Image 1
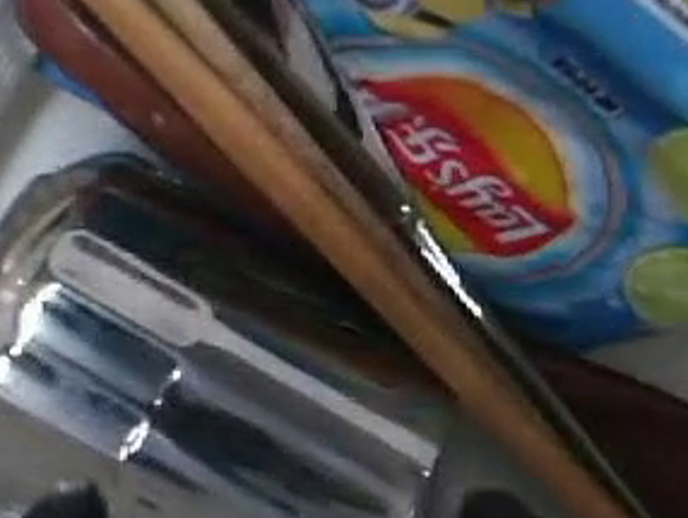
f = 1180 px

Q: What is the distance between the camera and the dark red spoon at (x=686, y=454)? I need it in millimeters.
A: Roughly 224mm from the viewpoint.
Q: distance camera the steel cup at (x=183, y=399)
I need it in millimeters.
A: About 187mm.
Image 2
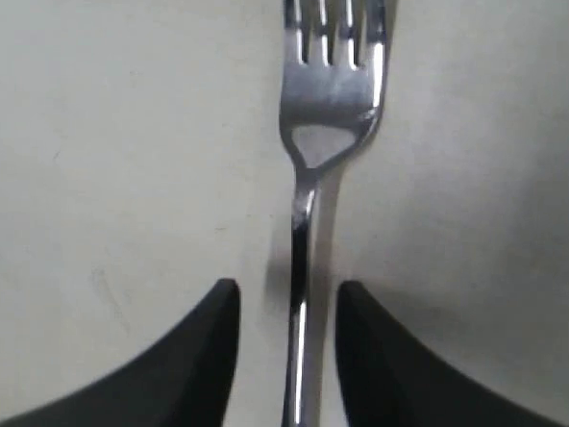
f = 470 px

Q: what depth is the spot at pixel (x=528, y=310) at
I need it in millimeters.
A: The depth is 105mm.
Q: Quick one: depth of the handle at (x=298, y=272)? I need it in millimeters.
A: Roughly 129mm from the viewpoint.
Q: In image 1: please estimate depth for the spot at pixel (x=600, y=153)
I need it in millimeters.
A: Roughly 169mm.
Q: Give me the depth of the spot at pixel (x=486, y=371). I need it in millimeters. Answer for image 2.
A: That's 113mm.
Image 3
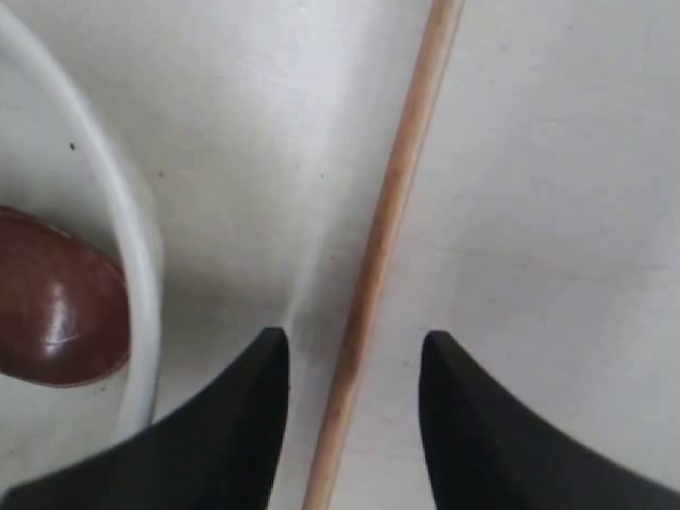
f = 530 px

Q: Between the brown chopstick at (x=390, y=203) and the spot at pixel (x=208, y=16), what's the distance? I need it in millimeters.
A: ~62mm
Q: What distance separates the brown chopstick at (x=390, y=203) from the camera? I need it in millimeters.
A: 130mm, roughly.
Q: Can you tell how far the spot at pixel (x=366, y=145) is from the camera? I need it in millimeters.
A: Maybe 127mm.
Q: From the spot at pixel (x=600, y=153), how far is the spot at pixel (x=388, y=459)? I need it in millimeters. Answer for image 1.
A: It's about 61mm.
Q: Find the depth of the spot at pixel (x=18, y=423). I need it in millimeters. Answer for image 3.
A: 138mm.
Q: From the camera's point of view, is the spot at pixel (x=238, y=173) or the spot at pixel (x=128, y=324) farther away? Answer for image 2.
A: It would be the spot at pixel (x=128, y=324).
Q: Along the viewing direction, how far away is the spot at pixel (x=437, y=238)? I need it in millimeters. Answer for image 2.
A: The spot at pixel (x=437, y=238) sits about 111mm away.
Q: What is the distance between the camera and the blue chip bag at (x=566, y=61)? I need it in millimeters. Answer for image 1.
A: 159mm.
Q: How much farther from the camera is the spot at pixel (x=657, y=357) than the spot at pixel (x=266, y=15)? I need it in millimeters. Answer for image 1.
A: 84mm, approximately.
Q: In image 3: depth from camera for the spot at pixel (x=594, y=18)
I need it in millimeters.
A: About 117mm.
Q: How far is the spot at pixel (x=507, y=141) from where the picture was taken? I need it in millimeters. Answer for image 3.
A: Roughly 125mm.
